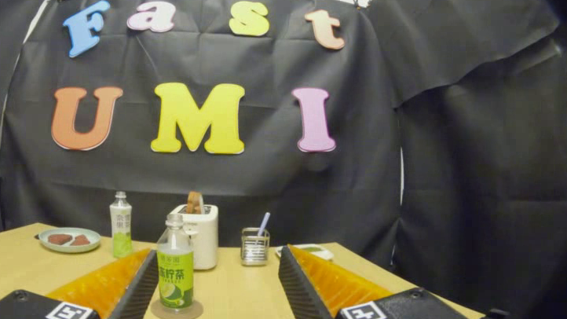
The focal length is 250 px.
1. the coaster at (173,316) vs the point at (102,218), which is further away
The point at (102,218) is the farther one.
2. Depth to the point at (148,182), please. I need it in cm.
78.4 centimeters.
